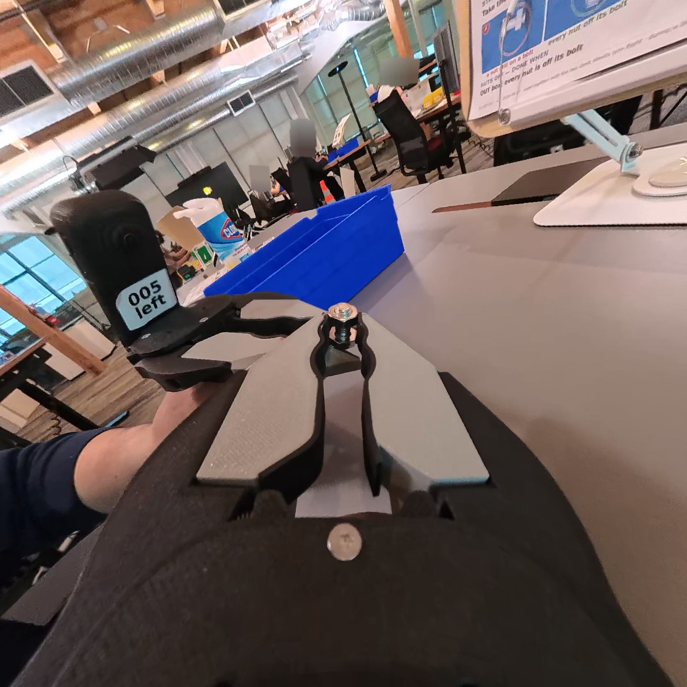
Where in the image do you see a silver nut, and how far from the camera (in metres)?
(341, 312), 0.134 metres

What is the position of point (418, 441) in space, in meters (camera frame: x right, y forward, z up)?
(0.019, 0.072, -0.024)

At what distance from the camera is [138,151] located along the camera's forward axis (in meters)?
1.299

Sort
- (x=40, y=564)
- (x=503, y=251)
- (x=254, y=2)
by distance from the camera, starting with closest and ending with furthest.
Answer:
1. (x=503, y=251)
2. (x=40, y=564)
3. (x=254, y=2)

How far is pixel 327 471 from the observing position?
0.223 meters

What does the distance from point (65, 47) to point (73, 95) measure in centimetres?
60.1

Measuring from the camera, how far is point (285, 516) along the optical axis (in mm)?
56

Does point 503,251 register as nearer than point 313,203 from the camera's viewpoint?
Yes

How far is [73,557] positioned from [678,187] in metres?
0.805

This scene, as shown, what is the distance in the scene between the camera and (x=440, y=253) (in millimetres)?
413

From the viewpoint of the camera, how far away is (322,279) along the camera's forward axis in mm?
388

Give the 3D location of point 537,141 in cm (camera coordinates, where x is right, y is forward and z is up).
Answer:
(120.5, 179.0, 125.2)

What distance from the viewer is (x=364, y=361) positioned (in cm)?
11.2

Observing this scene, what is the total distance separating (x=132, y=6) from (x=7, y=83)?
1.659m

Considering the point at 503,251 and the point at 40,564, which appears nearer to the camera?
the point at 503,251

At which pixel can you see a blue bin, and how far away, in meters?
[334,253], 0.386 meters

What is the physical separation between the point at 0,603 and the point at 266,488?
83.49 inches

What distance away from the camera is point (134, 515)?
5.7 centimetres

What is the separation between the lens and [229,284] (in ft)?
1.687

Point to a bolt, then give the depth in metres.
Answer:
(340,334), 0.137 metres
